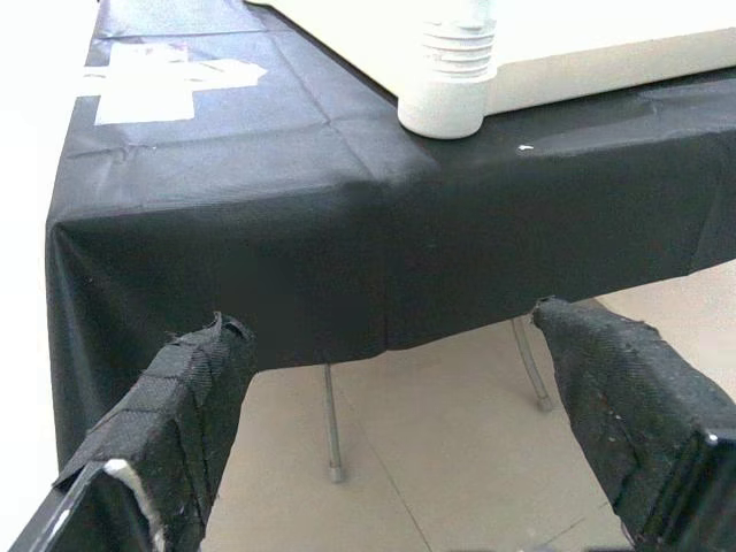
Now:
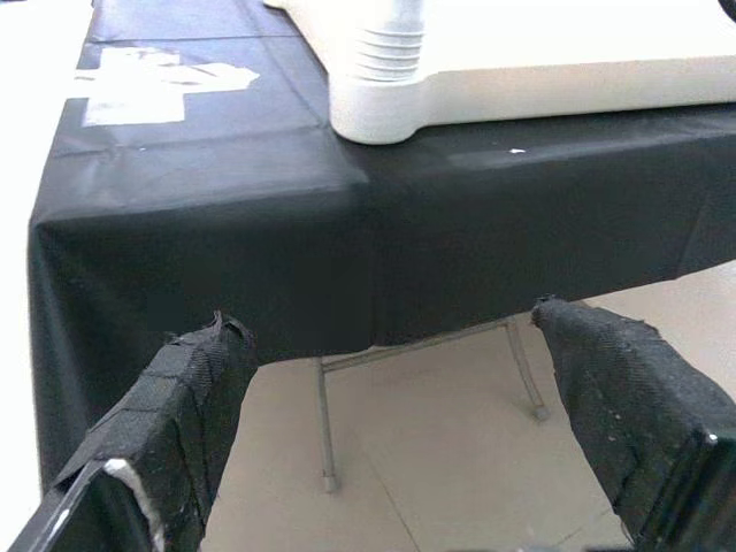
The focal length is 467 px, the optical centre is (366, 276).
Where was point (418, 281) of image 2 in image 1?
[426, 277]
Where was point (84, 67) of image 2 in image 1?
[93, 64]
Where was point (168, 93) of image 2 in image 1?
[177, 90]
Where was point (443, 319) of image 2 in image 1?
[451, 314]
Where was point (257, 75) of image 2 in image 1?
[265, 71]
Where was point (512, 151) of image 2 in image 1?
[522, 147]
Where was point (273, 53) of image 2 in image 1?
[280, 48]
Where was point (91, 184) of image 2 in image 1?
[105, 184]
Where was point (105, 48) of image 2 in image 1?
[114, 45]
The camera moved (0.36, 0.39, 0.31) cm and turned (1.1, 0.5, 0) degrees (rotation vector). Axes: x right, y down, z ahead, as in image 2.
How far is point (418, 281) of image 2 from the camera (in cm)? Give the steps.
In image 1: (426, 277)
Lens distortion: small
With the camera's turn undone = (426, 277) rotated by (-1.1, -0.5, 0) degrees = (422, 286)
Shift in y = 286 − 281 = 5 px, too small to triangulate
Depth ≈ 31.4 cm
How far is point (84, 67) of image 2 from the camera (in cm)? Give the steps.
In image 1: (93, 64)
Lens distortion: small
With the camera's turn undone = (93, 64) rotated by (-1.1, -0.5, 0) degrees = (90, 74)
Shift in y = 74 − 67 = 7 px, too small to triangulate
Depth ≈ 37.1 cm
